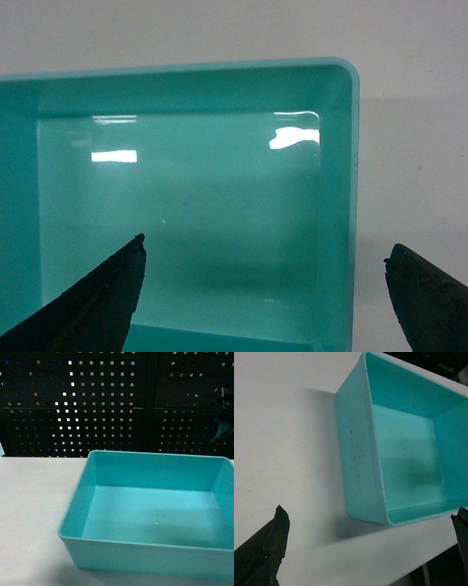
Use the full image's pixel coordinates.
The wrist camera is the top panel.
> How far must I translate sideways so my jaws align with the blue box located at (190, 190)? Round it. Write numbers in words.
left: six centimetres
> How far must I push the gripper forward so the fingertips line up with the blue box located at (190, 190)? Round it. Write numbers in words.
sixteen centimetres
